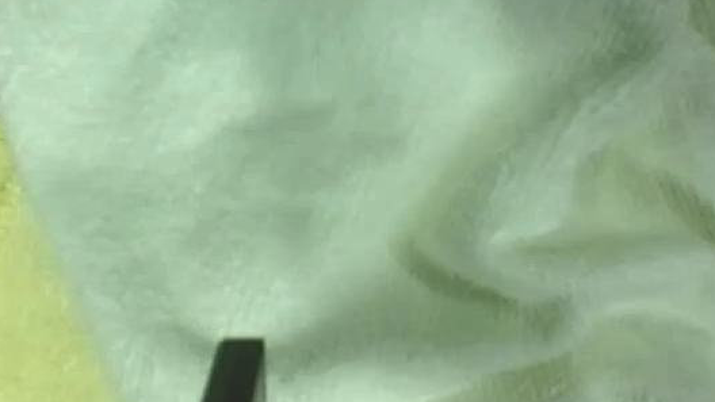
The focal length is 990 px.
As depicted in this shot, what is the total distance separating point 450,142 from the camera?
20.8 centimetres

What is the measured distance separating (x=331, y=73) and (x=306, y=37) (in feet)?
0.033

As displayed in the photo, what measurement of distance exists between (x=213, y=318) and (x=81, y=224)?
0.038 metres

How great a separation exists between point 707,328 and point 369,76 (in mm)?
88

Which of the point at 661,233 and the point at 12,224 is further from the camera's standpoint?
the point at 12,224

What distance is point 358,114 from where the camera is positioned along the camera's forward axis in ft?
0.692

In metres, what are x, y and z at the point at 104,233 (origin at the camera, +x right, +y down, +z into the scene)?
(-0.054, 0.007, 0.213)

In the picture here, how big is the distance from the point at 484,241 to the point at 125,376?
0.079m

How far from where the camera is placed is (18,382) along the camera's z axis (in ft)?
0.854

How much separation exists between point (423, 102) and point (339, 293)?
0.143 feet

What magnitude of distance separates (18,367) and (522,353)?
0.137m

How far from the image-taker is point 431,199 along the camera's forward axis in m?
0.207

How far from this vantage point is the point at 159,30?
9.11 inches

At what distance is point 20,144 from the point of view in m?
0.228

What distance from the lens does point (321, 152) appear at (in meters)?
0.210

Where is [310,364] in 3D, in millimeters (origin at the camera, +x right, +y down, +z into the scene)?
(-9, 33, 197)

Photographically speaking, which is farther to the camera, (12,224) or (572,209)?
(12,224)

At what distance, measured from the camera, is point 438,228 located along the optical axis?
0.206 meters

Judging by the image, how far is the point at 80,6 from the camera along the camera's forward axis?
242 mm

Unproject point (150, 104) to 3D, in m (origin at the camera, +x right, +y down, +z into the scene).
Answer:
(-0.047, -0.022, 0.226)
